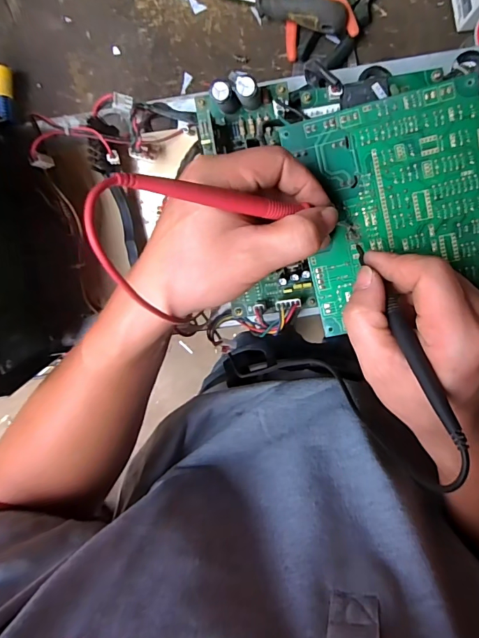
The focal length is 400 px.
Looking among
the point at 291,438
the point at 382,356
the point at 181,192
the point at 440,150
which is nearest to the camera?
the point at 181,192

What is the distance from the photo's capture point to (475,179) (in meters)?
0.23

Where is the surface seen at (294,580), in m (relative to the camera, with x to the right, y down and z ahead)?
(0.033, 0.142, 0.228)

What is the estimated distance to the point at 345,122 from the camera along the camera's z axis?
0.24 metres

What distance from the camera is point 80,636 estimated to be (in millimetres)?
206

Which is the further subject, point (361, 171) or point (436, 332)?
point (361, 171)

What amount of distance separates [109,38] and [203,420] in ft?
1.48

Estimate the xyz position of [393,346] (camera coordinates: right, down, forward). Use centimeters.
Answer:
(8.5, 1.4, 20.6)

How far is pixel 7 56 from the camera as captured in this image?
499 millimetres

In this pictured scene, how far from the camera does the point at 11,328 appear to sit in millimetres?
281

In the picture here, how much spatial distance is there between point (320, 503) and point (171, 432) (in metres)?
0.16

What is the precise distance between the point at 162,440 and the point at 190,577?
15.6 centimetres

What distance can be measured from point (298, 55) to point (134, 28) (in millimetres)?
194

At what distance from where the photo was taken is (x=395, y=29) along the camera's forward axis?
429 mm

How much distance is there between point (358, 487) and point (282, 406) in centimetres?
11.6

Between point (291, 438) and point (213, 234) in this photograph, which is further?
point (291, 438)

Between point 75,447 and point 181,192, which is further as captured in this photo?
point 75,447

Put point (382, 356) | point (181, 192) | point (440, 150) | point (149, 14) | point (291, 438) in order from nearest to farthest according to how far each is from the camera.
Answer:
point (181, 192)
point (382, 356)
point (440, 150)
point (291, 438)
point (149, 14)

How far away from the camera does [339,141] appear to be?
0.790 ft

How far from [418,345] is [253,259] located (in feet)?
0.32

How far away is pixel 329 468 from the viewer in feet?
0.98

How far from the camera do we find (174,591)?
22.3 cm

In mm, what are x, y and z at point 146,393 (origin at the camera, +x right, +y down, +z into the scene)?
(-62, 52, 311)
